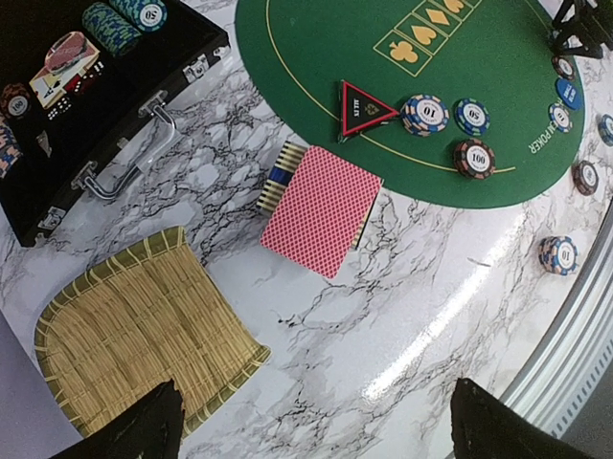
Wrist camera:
Operator: What length does the red-backed card deck located at x=330, y=193 have? Spell it out.
Robot: Nine centimetres.
Operator: Estimate the real-world distance between the red-backed card deck located at x=330, y=193 and the dark red-edged triangle located at x=362, y=110. Spell it out.
Robot: Ten centimetres.
Operator: For a two-finger grasp, how wide is the red-backed card deck located at x=330, y=193? Spell it out.
Robot: Six centimetres.
